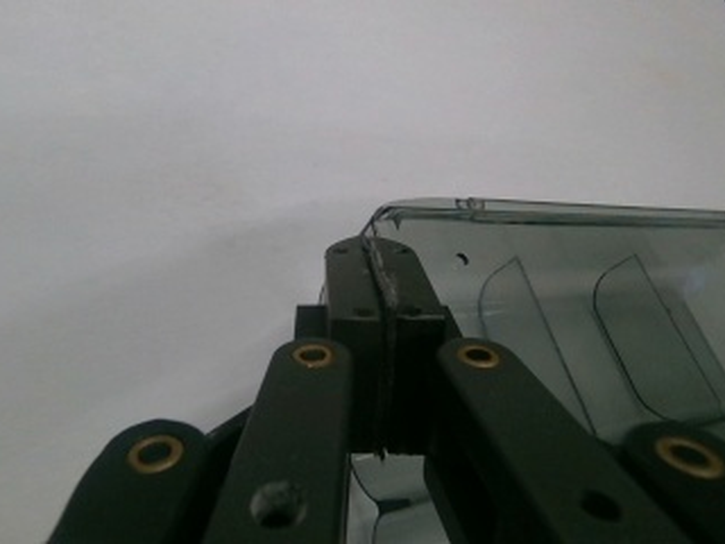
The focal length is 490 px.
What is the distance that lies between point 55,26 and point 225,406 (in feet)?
0.474

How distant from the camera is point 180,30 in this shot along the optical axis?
0.610ft

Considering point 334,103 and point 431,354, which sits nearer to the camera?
point 431,354

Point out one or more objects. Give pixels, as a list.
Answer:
- box (603, 316)

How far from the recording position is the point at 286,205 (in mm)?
166

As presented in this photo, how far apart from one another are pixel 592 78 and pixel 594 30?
0.220 feet

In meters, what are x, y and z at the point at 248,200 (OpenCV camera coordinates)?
(-0.038, -0.023, 0.159)

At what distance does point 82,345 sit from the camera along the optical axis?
0.115 metres

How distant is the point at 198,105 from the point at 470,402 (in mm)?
149

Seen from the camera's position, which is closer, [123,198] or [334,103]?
[123,198]

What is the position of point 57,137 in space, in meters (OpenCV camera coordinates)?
(-0.092, -0.041, 0.140)

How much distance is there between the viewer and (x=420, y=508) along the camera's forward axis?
11.3 centimetres

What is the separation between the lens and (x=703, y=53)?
0.433m

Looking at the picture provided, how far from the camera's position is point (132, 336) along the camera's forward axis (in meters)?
0.122

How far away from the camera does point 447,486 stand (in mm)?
74

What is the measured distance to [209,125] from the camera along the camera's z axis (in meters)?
0.168

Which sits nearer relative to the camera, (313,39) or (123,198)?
(123,198)

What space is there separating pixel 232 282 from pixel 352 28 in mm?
157
